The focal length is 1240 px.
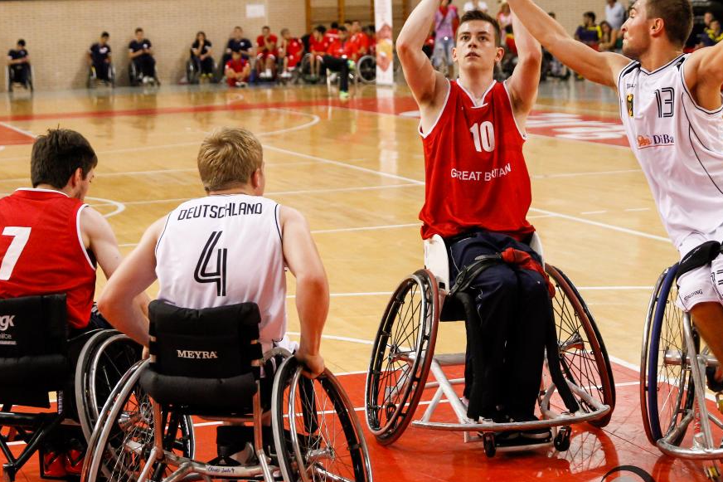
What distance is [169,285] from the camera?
12.3ft

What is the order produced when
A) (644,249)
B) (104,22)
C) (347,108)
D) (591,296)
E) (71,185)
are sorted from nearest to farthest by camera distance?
(71,185), (591,296), (644,249), (347,108), (104,22)

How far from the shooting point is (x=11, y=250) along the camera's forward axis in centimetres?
418

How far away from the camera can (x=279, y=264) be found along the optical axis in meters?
3.74

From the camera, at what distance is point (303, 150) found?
15.2 m

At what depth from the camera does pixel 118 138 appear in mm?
17369

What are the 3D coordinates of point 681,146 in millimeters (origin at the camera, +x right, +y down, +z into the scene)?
(1111, -328, 4288)

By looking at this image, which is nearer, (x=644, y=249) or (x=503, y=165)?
(x=503, y=165)

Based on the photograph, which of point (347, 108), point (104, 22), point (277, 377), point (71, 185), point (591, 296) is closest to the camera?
point (277, 377)

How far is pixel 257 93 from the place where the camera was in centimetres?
2622

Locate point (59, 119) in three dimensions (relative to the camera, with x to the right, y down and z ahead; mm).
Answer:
(-5083, -2038, 21030)

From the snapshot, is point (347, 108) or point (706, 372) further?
point (347, 108)

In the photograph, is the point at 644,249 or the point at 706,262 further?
the point at 644,249

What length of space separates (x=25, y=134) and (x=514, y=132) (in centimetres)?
1464

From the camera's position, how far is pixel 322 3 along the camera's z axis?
31.4 m

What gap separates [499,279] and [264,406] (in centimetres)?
111

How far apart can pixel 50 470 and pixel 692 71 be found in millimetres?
2652

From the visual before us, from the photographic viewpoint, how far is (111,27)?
29.9 metres

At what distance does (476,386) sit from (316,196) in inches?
282

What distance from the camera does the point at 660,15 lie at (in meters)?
4.37

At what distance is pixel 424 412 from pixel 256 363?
1.40 m

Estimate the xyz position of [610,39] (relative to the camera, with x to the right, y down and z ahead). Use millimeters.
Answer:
(4944, -3998, 24471)

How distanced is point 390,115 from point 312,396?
15.8 m
